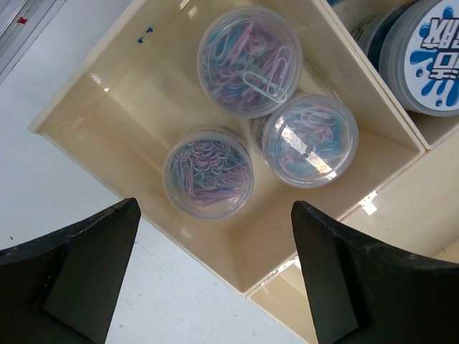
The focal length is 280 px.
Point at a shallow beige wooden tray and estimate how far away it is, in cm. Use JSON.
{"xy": [134, 97], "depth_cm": 21.2}
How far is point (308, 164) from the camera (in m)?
0.182
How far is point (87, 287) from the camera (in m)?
0.098
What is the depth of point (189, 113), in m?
0.218
